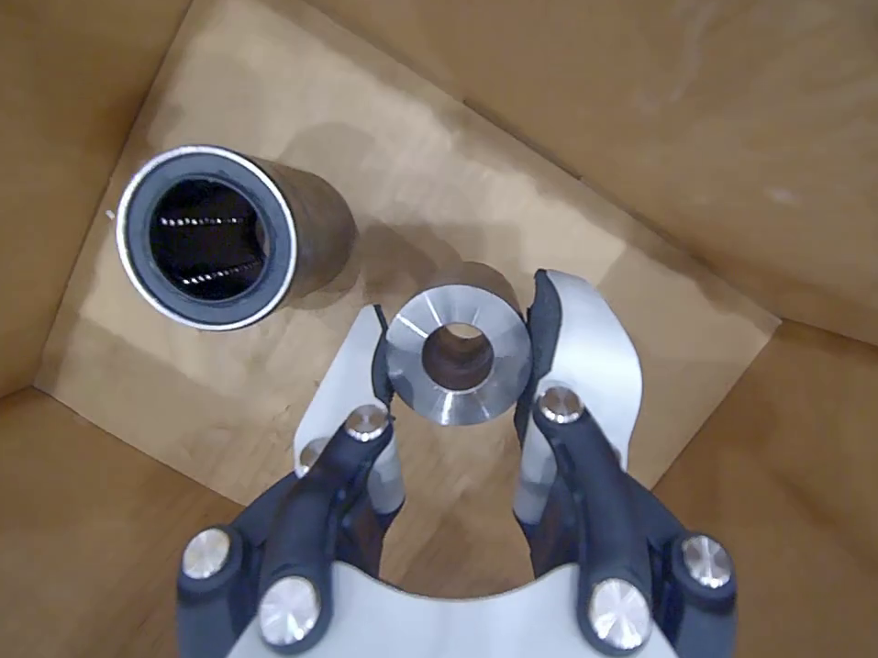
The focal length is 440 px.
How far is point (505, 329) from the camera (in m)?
0.101
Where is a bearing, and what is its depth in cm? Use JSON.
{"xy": [316, 228], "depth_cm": 13.7}
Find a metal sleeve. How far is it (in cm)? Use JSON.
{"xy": [498, 384], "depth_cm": 10.3}
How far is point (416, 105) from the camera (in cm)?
17.6
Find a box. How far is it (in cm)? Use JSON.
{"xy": [38, 71], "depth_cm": 12.5}
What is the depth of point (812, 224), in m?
0.093
